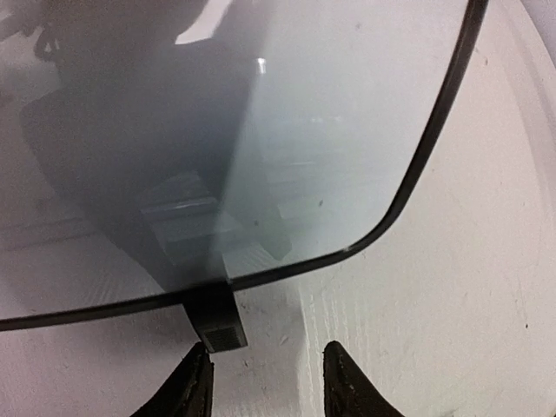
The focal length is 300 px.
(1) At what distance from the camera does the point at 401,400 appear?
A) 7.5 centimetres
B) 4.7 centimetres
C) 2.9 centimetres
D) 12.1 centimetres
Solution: D
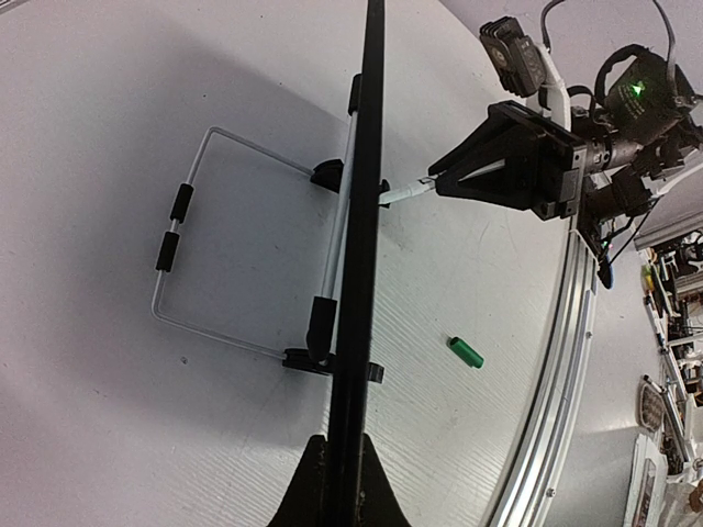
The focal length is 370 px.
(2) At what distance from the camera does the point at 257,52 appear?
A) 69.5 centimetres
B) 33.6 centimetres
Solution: B
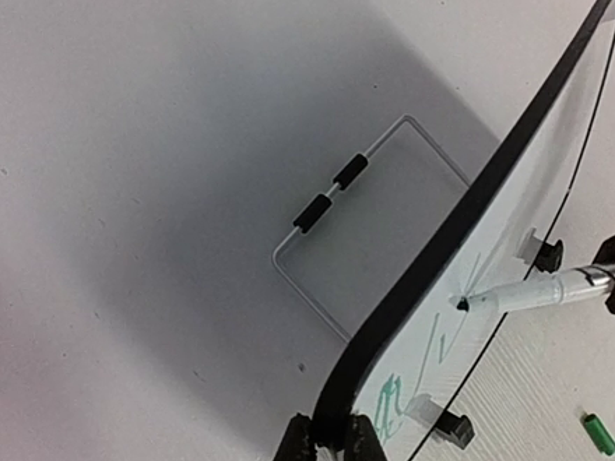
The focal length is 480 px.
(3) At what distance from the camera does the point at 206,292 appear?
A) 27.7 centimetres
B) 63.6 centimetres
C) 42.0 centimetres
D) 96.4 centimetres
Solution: A
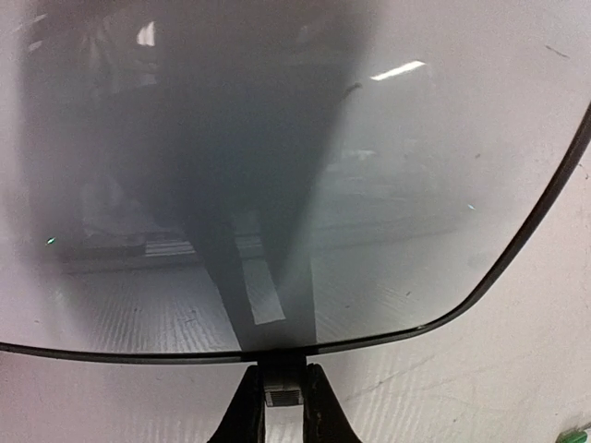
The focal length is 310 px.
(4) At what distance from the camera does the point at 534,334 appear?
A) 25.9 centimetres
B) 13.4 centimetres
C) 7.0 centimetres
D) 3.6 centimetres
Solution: B
